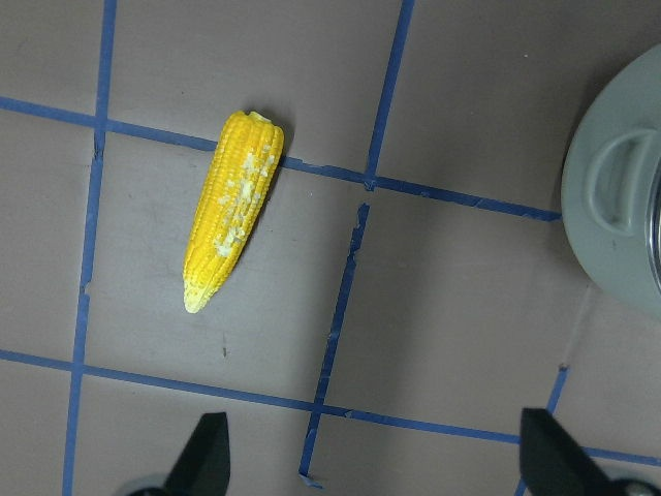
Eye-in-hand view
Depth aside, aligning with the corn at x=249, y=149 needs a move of 0.08 metres to the left and 0.11 metres up.
